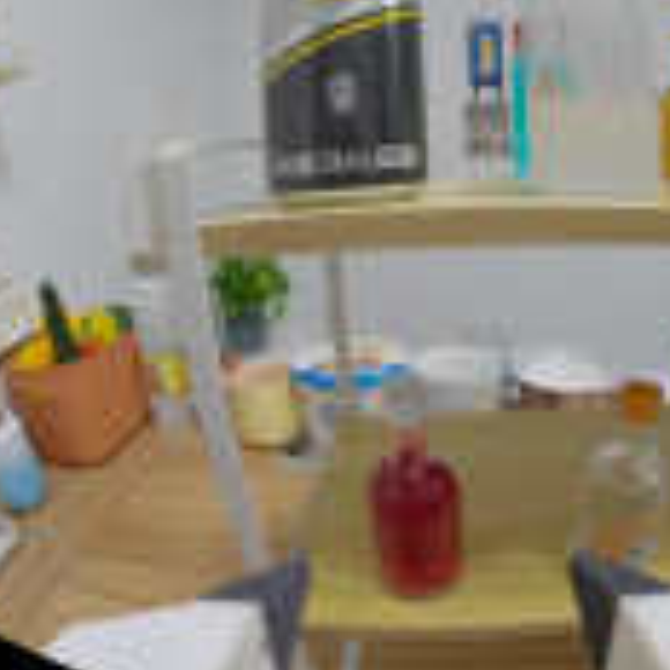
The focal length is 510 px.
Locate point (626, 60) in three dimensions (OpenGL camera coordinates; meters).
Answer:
(0.087, 0.086, -0.120)

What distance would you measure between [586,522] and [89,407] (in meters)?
0.598

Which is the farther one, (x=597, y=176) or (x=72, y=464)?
(x=72, y=464)

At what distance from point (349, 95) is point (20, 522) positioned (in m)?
0.631

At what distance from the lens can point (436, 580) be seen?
196 millimetres

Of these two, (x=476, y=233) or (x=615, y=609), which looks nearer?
(x=615, y=609)

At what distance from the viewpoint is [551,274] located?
1.891 metres

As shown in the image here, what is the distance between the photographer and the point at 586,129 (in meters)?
0.131

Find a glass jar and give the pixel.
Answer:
(574, 20)

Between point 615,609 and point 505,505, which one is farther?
point 505,505

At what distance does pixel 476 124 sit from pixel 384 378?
1.534 m

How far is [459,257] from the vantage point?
1.951 m

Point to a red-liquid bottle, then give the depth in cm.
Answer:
(412, 511), 18.4 cm

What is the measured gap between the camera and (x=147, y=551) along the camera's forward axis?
18.41 inches

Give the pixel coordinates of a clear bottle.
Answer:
(620, 493)

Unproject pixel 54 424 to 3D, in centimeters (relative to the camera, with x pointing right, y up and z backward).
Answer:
(-38.5, -12.0, -59.8)

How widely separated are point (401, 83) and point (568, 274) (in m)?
1.971

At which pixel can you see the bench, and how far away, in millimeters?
[112,540], 486 millimeters

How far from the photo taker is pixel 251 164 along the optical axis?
1.998m

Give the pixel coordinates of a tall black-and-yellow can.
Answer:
[343, 14]

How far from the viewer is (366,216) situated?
13.3 centimetres

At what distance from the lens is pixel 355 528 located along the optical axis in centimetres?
25.8
